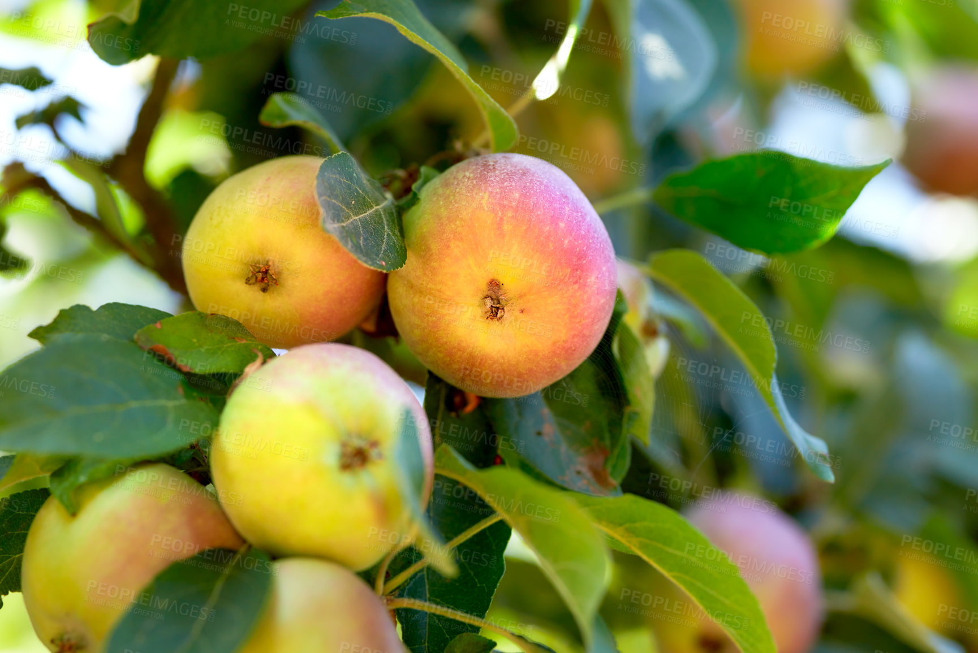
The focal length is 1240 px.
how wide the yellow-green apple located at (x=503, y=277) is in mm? 62 millimeters
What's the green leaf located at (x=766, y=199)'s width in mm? 31 millimeters
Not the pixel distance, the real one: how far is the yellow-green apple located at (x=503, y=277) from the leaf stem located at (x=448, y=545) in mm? 73 millimeters
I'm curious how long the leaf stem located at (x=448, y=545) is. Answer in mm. 37 millimeters
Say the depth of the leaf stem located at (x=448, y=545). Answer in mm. 327 millimeters
